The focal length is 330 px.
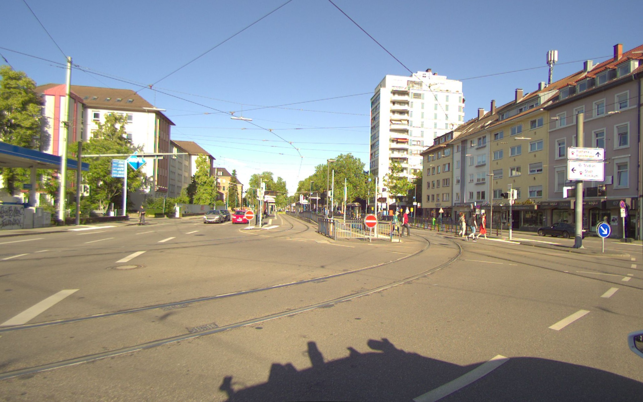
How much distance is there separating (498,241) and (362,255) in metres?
10.6

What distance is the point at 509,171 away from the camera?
152 feet

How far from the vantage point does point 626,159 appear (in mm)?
30546

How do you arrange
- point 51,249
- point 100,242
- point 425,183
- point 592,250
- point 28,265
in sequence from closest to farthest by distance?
1. point 28,265
2. point 51,249
3. point 100,242
4. point 592,250
5. point 425,183

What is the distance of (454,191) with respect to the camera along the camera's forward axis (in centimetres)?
5952

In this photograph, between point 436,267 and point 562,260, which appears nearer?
point 436,267

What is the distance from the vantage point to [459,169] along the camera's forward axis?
5733 centimetres

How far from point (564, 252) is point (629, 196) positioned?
81.5 feet

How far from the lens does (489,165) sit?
49804 millimetres

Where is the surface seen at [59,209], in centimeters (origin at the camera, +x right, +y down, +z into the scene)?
(-1939, 46, 2421)

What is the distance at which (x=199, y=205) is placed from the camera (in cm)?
7188

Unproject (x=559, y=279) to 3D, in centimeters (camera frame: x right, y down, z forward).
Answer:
(529, 164, 740)

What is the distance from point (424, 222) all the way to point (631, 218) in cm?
1847

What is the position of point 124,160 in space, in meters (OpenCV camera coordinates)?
(-22.08, -4.55, 36.39)

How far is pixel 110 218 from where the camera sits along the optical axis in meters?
31.4

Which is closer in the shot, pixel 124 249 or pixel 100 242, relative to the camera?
pixel 124 249

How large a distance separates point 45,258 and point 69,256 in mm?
492

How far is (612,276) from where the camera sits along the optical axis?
326 inches

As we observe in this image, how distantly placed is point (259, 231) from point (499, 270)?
522 inches

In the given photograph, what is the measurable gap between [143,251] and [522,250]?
14.0 m

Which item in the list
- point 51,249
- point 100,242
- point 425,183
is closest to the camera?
point 51,249

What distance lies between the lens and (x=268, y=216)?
4041cm

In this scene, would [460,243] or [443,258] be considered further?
[460,243]
